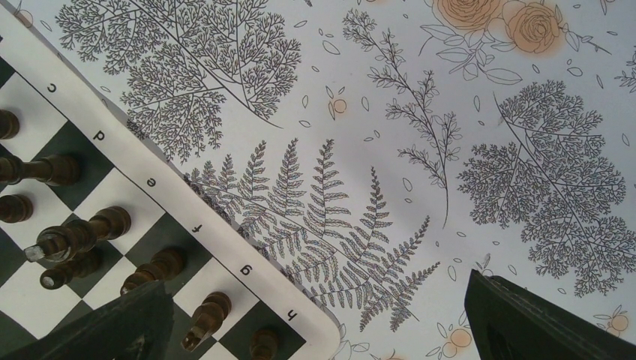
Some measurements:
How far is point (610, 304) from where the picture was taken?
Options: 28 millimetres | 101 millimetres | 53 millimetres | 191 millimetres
191 millimetres
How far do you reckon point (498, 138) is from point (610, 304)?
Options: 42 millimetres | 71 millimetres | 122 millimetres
122 millimetres
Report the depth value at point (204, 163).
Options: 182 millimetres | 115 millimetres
182 millimetres
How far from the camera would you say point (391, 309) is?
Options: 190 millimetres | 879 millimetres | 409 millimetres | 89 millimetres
190 millimetres
